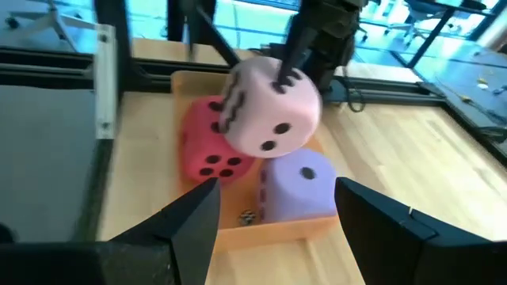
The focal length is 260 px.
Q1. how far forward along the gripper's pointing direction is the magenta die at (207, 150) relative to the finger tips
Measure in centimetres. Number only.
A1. 15.2

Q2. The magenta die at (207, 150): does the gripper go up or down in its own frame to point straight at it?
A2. down

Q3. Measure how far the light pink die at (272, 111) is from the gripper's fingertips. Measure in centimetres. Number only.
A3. 12.4

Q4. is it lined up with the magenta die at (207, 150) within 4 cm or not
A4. no

